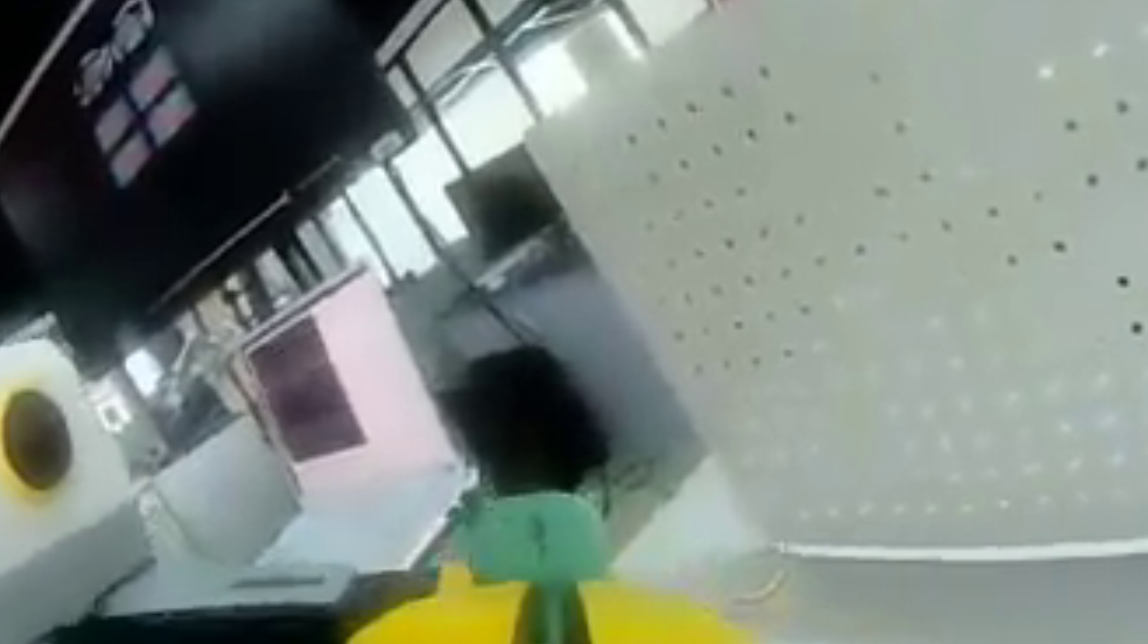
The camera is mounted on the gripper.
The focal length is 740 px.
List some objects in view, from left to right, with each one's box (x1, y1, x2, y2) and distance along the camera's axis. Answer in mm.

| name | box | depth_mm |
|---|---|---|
| black display screen | [248, 318, 368, 462] | 851 |
| black monitor | [444, 147, 564, 259] | 3031 |

